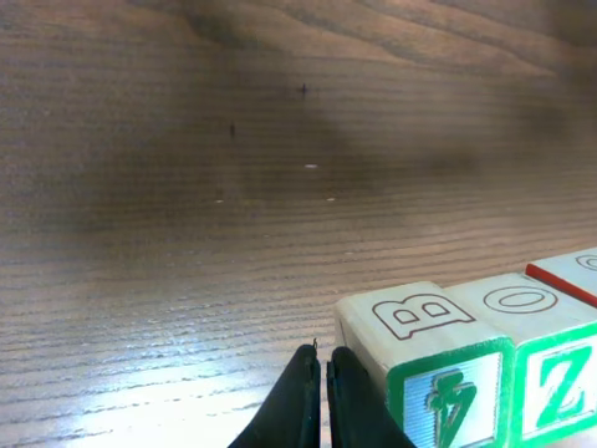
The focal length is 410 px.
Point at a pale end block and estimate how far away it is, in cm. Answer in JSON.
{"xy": [435, 355], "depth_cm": 7.7}
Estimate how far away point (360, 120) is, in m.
0.195
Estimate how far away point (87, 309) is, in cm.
15.2
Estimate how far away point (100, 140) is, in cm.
15.6
